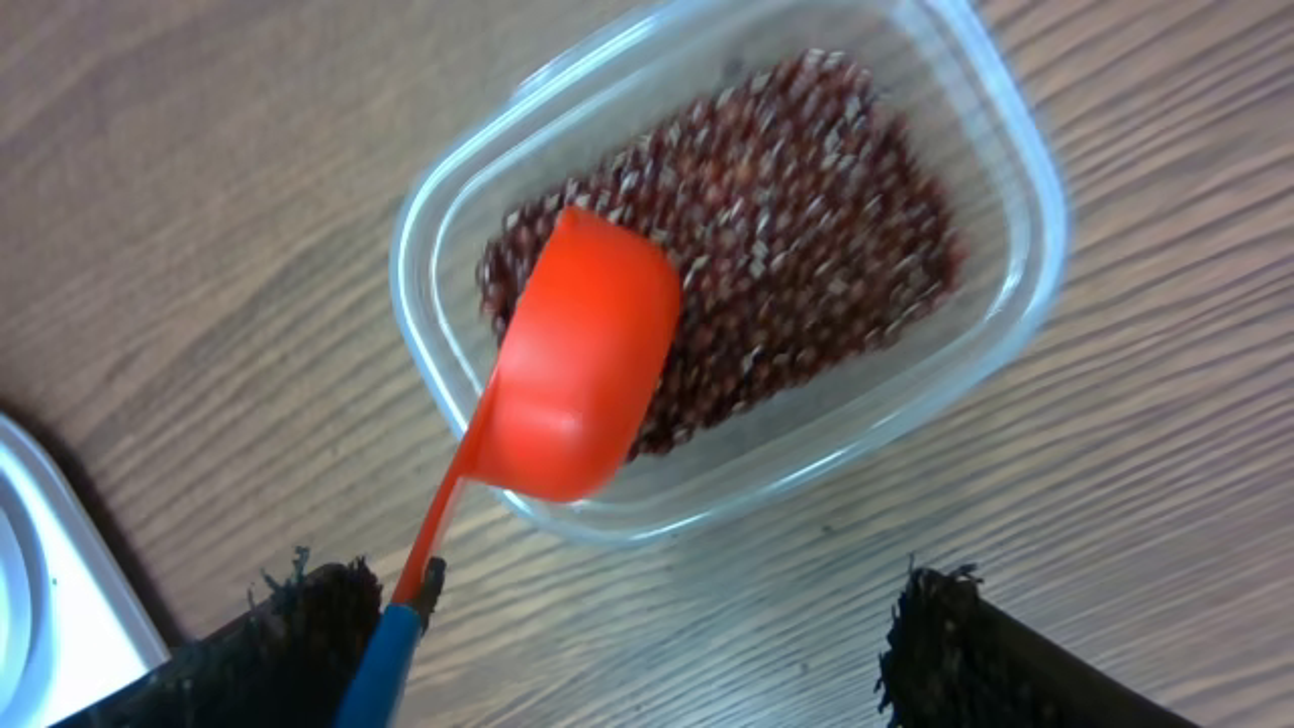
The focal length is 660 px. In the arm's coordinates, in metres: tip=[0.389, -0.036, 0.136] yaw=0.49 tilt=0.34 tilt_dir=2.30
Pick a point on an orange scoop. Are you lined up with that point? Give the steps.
Orange scoop: at (569, 393)
Going straight down, the gripper lands at: (674, 434)
Offset right in the image ≈ -0.020 m
Offset up in the image ≈ 0.023 m
Image right, in the arm's axes = (cos(yaw), sin(yaw)) = (cos(0.49), sin(0.49)) = (0.882, 0.471)
Image up, in the arm's axes = (-sin(yaw), cos(yaw)) = (-0.471, 0.882)
Move = offset right * image right + offset up * image up = -0.020 * (0.882, 0.471) + 0.023 * (-0.471, 0.882) = (-0.028, 0.011) m
Target = tip + move = (0.389, -0.036) + (-0.028, 0.011) = (0.361, -0.025) m
Distance to move = sqrt((-0.028)^2 + 0.011^2) = 0.030 m
Lined up (within 0.02 m)? 0.030 >= 0.02, so no
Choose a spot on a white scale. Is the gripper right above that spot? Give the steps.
White scale: at (83, 646)
Going straight down, the gripper lands at: (674, 434)
Offset right in the image ≈ -0.224 m
Offset up in the image ≈ -0.088 m
Image right, in the arm's axes = (cos(yaw), sin(yaw)) = (cos(0.49), sin(0.49)) = (0.882, 0.471)
Image up, in the arm's axes = (-sin(yaw), cos(yaw)) = (-0.471, 0.882)
Move = offset right * image right + offset up * image up = -0.224 * (0.882, 0.471) + (-0.088) * (-0.471, 0.882) = (-0.156, -0.183) m
Target = tip + move = (0.389, -0.036) + (-0.156, -0.183) = (0.233, -0.219) m
Distance to move = sqrt((-0.156)^2 + (-0.183)^2) = 0.240 m
Lined up (within 0.02 m)? 0.240 >= 0.02, so no
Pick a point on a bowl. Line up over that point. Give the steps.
Bowl: at (684, 47)
Going straight down, the gripper lands at: (674, 434)
Offset right in the image ≈ 0.003 m
Offset up in the image ≈ 0.106 m
Image right, in the arm's axes = (cos(yaw), sin(yaw)) = (cos(0.49), sin(0.49)) = (0.882, 0.471)
Image up, in the arm's axes = (-sin(yaw), cos(yaw)) = (-0.471, 0.882)
Move = offset right * image right + offset up * image up = 0.003 * (0.882, 0.471) + 0.106 * (-0.471, 0.882) = (-0.047, 0.095) m
Target = tip + move = (0.389, -0.036) + (-0.047, 0.095) = (0.342, 0.059) m
Distance to move = sqrt((-0.047)^2 + 0.095^2) = 0.106 m
Lined up before the move (within 0.02 m)? 0.106 >= 0.02, so no
